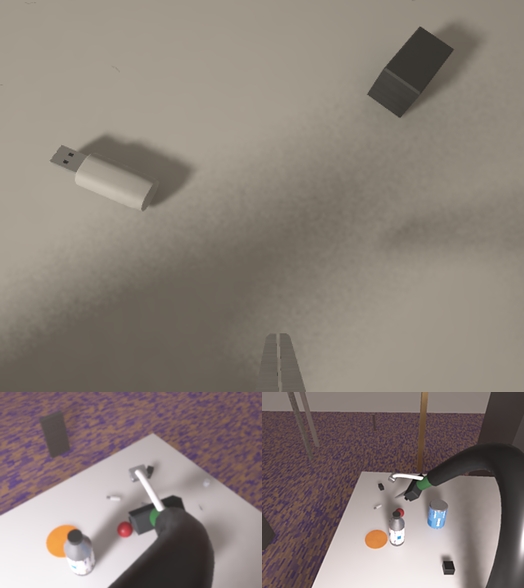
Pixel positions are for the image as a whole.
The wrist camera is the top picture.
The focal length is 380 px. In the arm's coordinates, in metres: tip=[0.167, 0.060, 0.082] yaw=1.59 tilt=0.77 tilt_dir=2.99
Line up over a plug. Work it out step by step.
Plug: pixel (107, 177)
Spot straight below the gripper: (263, 340)
Error right in the image ≈ -0.061 m
Error up in the image ≈ 0.060 m
Image right, in the arm's axes = (cos(yaw), sin(yaw)) = (cos(1.59), sin(1.59)) = (-0.019, 1.000)
Image up, in the arm's axes = (-sin(yaw), cos(yaw)) = (-1.000, -0.019)
Move = error right × image right + error up × image up = -0.061 × (-0.019, 1.000) + 0.060 × (-1.000, -0.019) = (-0.059, -0.062) m
New position = tip + move = (0.167, 0.060) + (-0.059, -0.062) = (0.108, -0.002) m
Length of the move = √((-0.059)² + (-0.062)²) = 0.086 m
Lined up to begin with (within 0.02 m)? 0.086 ≥ 0.02, so no
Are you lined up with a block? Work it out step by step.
Block: pixel (410, 72)
Spot straight below the gripper: (263, 340)
Error right in the image ≈ 0.069 m
Error up in the image ≈ 0.113 m
Image right, in the arm's axes = (cos(yaw), sin(yaw)) = (cos(1.59), sin(1.59)) = (-0.019, 1.000)
Image up, in the arm's axes = (-sin(yaw), cos(yaw)) = (-1.000, -0.019)
Move = error right × image right + error up × image up = 0.069 × (-0.019, 1.000) + 0.113 × (-1.000, -0.019) = (-0.114, 0.067) m
New position = tip + move = (0.167, 0.060) + (-0.114, 0.067) = (0.053, 0.127) m
Length of the move = √((-0.114)² + 0.067²) = 0.132 m
Lined up (within 0.02 m)? 0.132 ≥ 0.02, so no
